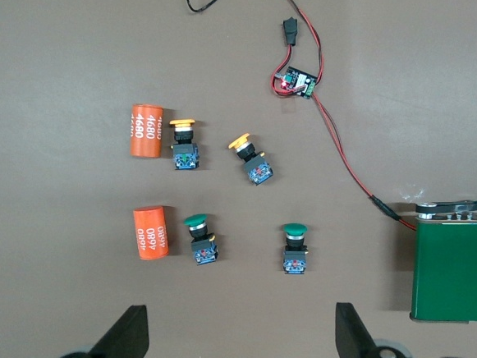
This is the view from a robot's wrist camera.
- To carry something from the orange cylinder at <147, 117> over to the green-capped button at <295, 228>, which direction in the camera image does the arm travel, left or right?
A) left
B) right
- B) right
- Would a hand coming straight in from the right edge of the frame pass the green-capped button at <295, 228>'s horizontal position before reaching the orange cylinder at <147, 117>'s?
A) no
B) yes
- B) yes
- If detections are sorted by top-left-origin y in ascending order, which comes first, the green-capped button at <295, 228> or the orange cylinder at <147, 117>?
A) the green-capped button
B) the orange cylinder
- B) the orange cylinder
